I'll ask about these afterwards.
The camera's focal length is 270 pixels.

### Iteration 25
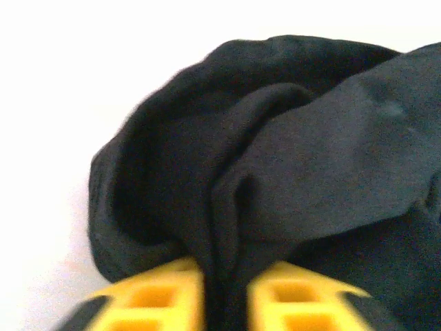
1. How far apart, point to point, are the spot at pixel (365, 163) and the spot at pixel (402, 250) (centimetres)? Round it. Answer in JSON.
{"value_cm": 4}
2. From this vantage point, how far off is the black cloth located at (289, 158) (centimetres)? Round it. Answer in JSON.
{"value_cm": 7}
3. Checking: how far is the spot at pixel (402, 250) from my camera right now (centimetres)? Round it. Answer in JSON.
{"value_cm": 10}

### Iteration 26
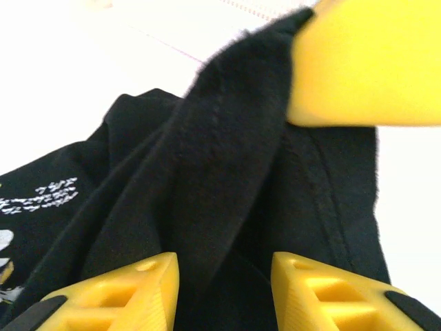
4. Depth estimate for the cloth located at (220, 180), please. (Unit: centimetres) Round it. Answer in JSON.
{"value_cm": 7}

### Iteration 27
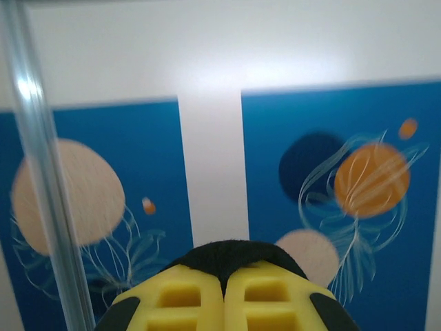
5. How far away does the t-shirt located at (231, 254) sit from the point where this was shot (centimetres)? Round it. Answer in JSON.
{"value_cm": 9}
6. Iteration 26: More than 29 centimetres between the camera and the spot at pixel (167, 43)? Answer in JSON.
{"value": true}
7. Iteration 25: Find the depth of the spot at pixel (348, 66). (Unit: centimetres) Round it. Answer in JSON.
{"value_cm": 12}
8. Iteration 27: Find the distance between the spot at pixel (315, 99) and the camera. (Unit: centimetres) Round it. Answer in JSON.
{"value_cm": 53}
